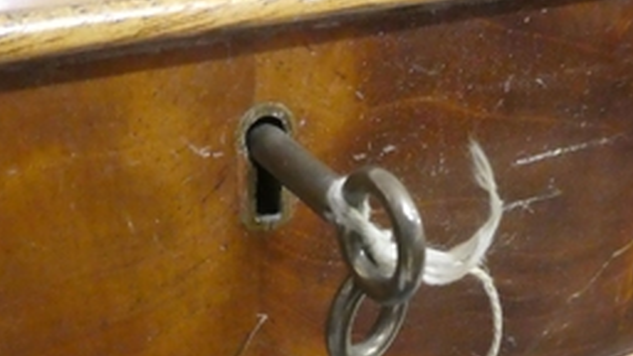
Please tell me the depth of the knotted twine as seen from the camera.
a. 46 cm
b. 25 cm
b
